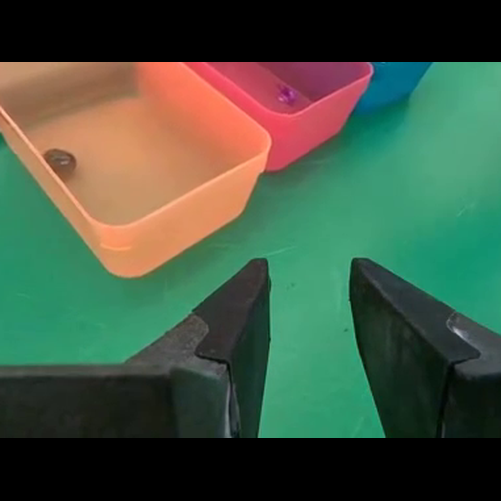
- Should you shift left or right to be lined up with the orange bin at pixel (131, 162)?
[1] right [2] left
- 2
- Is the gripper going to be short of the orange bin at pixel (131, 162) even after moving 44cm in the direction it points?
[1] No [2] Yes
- 1
